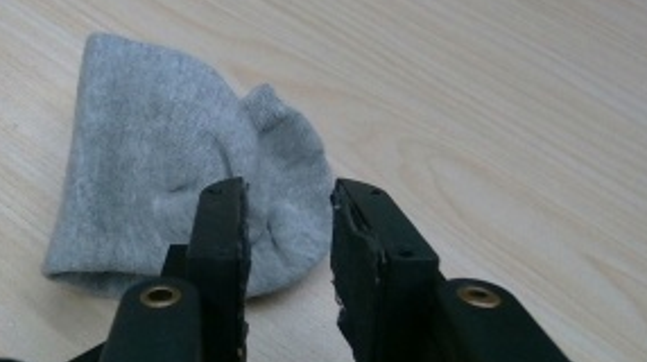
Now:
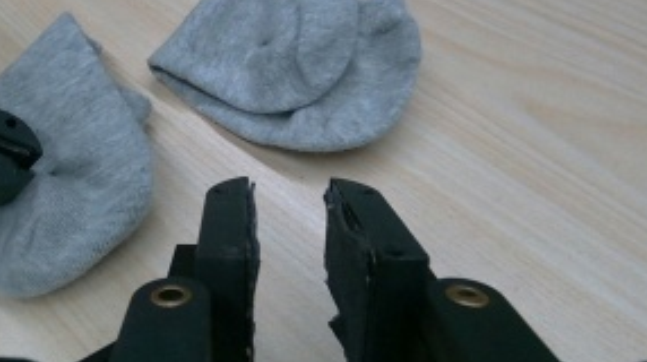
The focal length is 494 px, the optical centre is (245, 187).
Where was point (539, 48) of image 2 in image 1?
[256, 25]
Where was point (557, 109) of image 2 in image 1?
[261, 74]
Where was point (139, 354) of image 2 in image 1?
on the gripper
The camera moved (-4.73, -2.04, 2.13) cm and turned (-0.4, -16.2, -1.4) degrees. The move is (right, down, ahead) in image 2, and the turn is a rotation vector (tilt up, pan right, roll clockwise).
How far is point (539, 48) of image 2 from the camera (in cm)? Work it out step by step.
Same point in image 1: (256, 25)
Lens distortion: small
Without the rotation = (256, 25) rotated by (0.4, 16.2, 1.4) degrees = (405, 15)
Parallax in x = 405 - 539 = -134 px
Pixels from centre = 405 - 245 = 160 px
Depth = (focal length * move right - pixels from centre * move ahead) / parallax = (494 * (-4.73) - 160 * 2.13) / (-134) = (-2336.62 - 340.8) / (-134) = -2677.42 / (-134) = 20.0 cm
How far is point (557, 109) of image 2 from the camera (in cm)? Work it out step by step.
Same point in image 1: (261, 74)
Lens distortion: small
Without the rotation = (261, 74) rotated by (0.4, 16.2, 1.4) degrees = (409, 67)
Parallax in x = 409 - 557 = -148 px
Pixels from centre = 409 - 245 = 164 px
Depth = (focal length * move right - pixels from centre * move ahead) / parallax = (494 * (-4.73) - 164 * 2.13) / (-148) = (-2336.62 - 349.32) / (-148) = -2685.94 / (-148) = 18.1 cm
